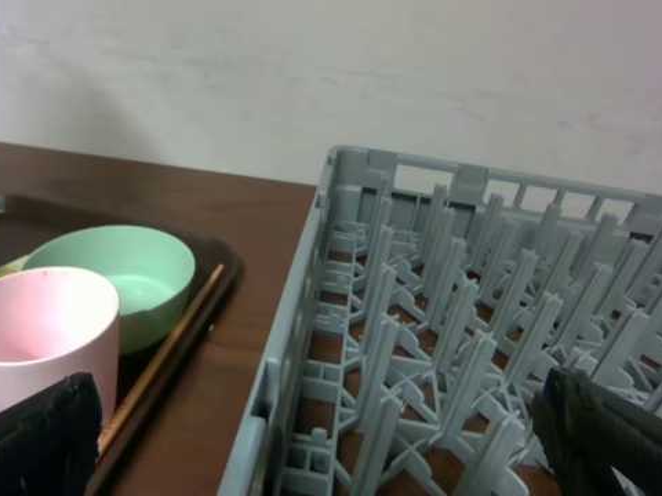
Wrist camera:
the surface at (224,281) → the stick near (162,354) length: 10 centimeters
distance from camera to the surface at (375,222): 45 centimeters
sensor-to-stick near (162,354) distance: 30 centimeters
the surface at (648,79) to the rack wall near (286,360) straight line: 56 centimeters
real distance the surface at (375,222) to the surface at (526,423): 23 centimeters
